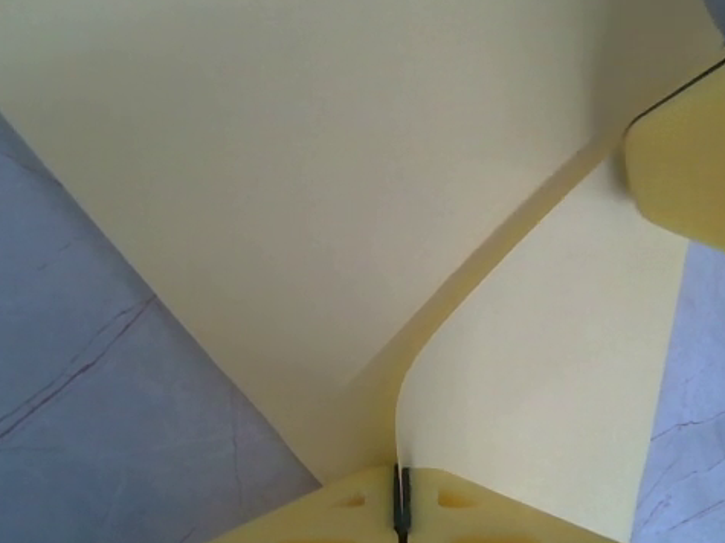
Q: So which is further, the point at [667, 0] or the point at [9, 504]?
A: The point at [667, 0].
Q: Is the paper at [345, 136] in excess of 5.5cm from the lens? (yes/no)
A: Yes.
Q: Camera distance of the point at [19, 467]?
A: It's about 7.3cm away.
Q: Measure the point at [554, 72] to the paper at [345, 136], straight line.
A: approx 3.6cm
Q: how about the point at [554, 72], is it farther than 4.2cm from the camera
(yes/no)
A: Yes.
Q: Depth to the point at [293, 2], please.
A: Approximately 7.5cm.
